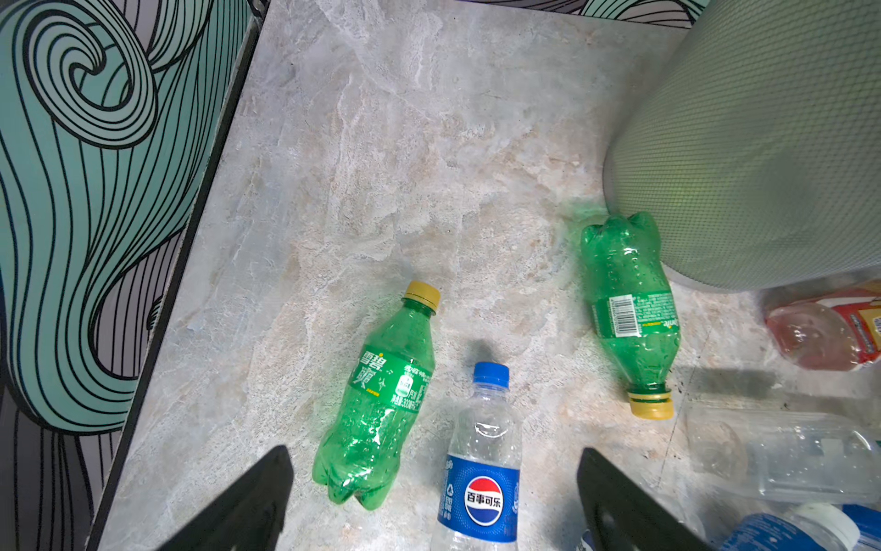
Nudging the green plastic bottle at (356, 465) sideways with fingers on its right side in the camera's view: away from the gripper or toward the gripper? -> Away from the gripper.
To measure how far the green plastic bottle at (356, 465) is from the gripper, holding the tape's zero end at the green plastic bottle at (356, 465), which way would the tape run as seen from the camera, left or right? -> Right.
